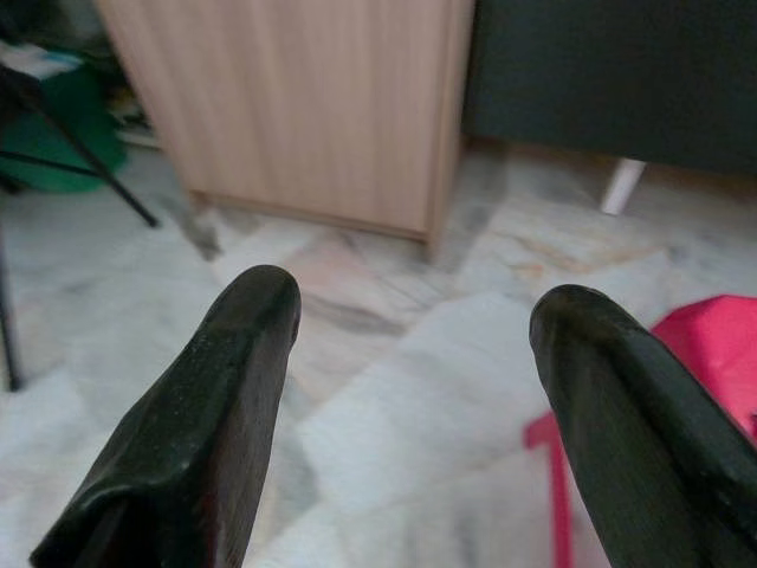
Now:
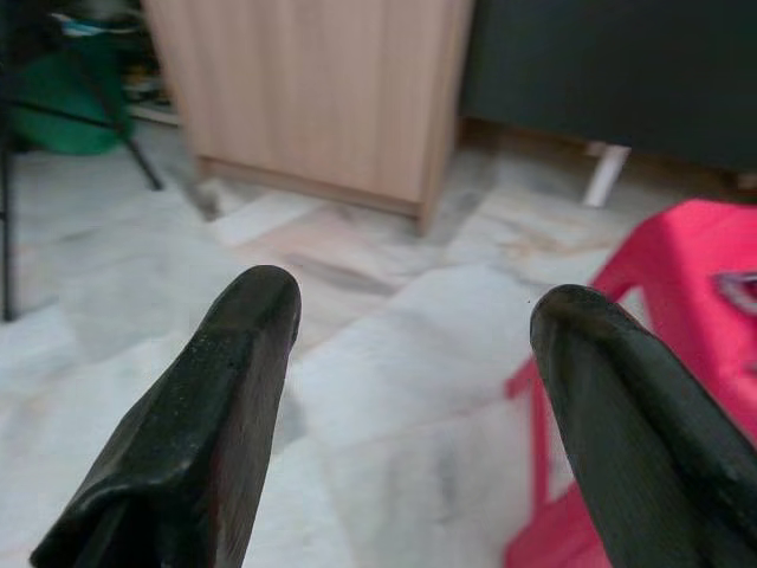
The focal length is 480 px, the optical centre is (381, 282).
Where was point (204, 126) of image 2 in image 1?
[193, 163]
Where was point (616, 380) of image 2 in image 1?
on the gripper
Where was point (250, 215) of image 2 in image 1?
[250, 251]
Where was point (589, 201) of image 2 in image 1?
[607, 208]
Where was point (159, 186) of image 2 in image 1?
[153, 223]
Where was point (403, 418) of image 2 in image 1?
[420, 475]
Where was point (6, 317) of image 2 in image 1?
[12, 387]
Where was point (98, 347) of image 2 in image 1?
[107, 413]
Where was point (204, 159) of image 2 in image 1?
[195, 192]
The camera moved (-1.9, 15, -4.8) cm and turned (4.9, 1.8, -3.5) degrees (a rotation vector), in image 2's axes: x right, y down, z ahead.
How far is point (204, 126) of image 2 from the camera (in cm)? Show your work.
Match in image 1: (193, 163)
Lens distortion: small
Corrected for the turn = (193, 163) rotated by (-4.9, -1.8, 3.5) degrees = (185, 193)
Shift in y = 193 - 126 = 67 px
Pixels from centre = 193 - 282 = -89 px
Depth = (focal length * move down - pixels from centre * move ahead) / shift = (480 * 15 - (-89) * (-4.8)) / 67 = (7200 - 427.2) / 67 = 6772.8 / 67 = 101.1 cm
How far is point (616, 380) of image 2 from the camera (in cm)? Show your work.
Match in image 1: it moves with the camera, so can't triangulate
Depth: about 7.0 cm
